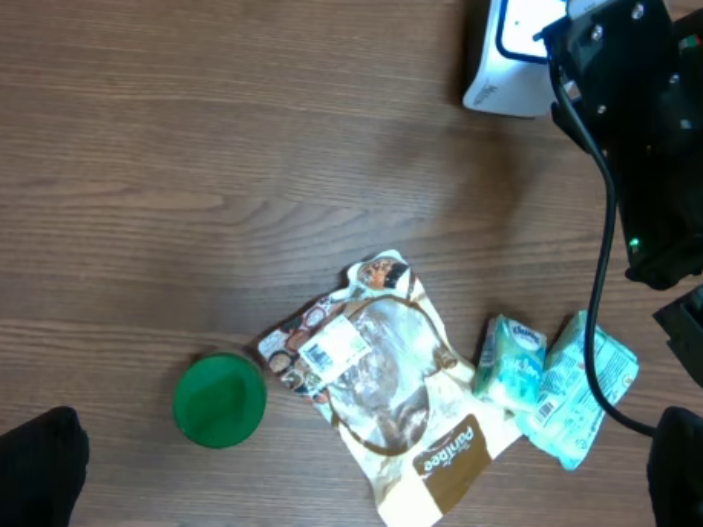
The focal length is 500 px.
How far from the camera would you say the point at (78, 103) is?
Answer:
about 0.435 m
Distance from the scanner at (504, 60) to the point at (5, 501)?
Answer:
about 0.454 m
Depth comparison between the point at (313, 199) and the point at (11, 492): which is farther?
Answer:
the point at (313, 199)
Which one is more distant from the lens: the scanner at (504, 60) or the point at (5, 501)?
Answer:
the scanner at (504, 60)
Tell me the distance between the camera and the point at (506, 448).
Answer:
about 0.468 m
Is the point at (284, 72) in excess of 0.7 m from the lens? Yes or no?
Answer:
no
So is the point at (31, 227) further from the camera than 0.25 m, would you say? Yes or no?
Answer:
yes
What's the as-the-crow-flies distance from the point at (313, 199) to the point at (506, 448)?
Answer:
about 0.294 m
